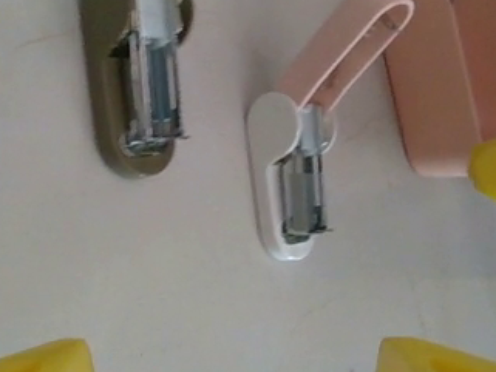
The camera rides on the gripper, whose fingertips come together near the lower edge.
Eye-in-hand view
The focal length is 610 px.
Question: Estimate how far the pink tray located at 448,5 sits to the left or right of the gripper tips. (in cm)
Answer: right by 11.0cm

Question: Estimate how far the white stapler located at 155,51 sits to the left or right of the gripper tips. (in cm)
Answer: left by 2.4cm

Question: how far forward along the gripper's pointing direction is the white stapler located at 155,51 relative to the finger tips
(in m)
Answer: 0.114m

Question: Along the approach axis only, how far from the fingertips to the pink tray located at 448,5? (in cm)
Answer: 23.7cm

